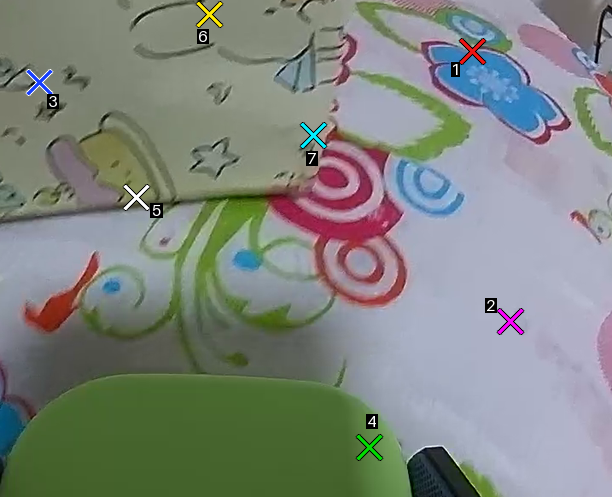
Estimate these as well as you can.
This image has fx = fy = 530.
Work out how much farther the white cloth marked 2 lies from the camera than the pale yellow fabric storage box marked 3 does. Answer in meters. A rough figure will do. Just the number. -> 0.05
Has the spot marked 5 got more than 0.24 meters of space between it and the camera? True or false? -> false
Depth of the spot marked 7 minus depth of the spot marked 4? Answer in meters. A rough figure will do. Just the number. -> 0.05
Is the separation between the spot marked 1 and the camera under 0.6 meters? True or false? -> true
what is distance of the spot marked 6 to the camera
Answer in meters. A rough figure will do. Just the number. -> 0.11
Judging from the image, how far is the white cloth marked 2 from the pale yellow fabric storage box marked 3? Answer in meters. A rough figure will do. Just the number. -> 0.16
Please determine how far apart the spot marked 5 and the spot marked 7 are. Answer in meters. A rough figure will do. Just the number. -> 0.06
